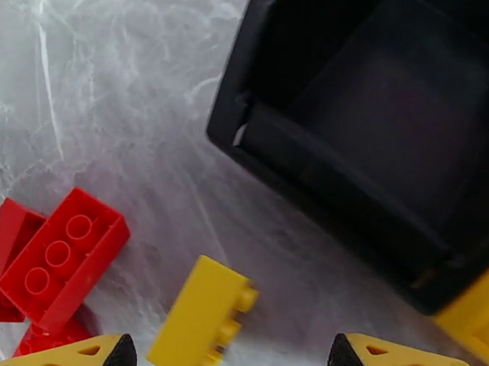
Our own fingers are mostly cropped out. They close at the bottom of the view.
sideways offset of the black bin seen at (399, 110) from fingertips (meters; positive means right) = 0.086
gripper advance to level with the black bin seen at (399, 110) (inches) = 4.2
